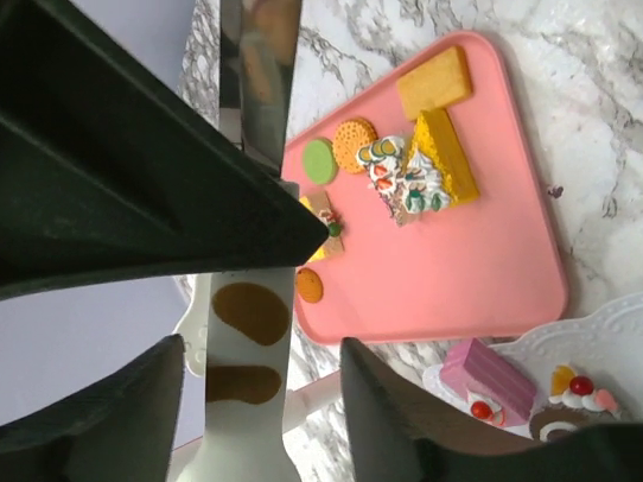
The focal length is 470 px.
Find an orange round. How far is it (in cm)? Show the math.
Pixel: (309, 284)
Opposite edges: (309, 270), (309, 302)
Span in pixels = 302 − 270 = 32 px
Physical span ≈ 3.8 cm
Distance = focal length × physical span ÷ span in pixels = 470 × 3.8 ÷ 32 = 55.8 cm
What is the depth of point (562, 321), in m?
0.307
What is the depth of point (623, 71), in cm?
26.0
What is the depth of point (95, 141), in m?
0.095
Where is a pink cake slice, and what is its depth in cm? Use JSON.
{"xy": [472, 367], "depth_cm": 33.7}
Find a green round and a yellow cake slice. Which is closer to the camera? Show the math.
Green round: pixel (319, 164), depth ≈ 45.9 cm
Yellow cake slice: pixel (435, 138), depth ≈ 33.3 cm
Depths: 33.3 < 45.9
Closer: yellow cake slice
